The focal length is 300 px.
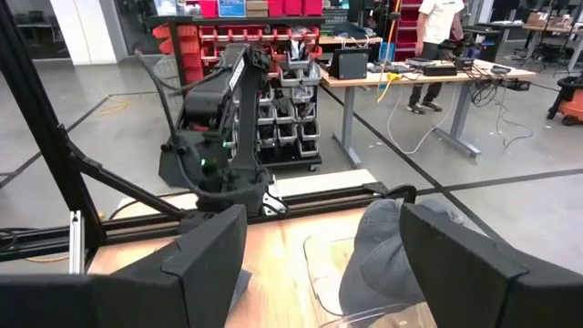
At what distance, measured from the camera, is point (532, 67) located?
5.031m

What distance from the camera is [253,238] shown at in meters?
0.700

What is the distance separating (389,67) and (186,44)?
5.619ft

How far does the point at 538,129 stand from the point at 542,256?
224.9cm

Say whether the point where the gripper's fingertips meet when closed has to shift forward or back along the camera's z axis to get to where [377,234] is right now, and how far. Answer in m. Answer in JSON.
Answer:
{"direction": "forward", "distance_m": 0.363}

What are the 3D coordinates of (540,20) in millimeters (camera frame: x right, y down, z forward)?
(4090, -2394, 4790)

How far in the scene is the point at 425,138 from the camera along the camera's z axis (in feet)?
10.235

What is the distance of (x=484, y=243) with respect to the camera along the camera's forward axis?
7.2cm

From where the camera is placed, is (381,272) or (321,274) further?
(321,274)

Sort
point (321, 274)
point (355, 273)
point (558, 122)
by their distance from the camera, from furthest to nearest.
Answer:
point (558, 122) > point (321, 274) > point (355, 273)

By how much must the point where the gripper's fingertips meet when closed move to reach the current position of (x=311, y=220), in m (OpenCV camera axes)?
(0.039, 0.123, 0.642)

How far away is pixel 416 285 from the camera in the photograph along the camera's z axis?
1.375ft

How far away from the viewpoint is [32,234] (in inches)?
26.99

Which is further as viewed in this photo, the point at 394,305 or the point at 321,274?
the point at 321,274

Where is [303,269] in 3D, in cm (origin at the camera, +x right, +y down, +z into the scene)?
(2.3, 21.9, 61.8)

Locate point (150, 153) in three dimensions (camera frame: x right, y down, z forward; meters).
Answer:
(-1.392, -0.118, 2.864)

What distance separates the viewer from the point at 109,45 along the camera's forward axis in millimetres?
5428

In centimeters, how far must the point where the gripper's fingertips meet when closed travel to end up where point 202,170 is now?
33.2

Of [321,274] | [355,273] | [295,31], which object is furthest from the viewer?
[295,31]

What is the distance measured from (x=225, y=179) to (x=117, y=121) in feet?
12.511

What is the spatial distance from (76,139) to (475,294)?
12.867 feet

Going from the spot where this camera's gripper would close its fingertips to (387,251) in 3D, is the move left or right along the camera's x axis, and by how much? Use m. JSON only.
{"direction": "right", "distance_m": 0.133}

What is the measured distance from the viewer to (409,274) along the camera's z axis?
41.7cm

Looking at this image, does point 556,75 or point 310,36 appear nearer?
point 310,36

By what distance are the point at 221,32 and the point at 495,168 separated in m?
2.551

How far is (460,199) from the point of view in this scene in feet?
7.231

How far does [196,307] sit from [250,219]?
27.23 inches
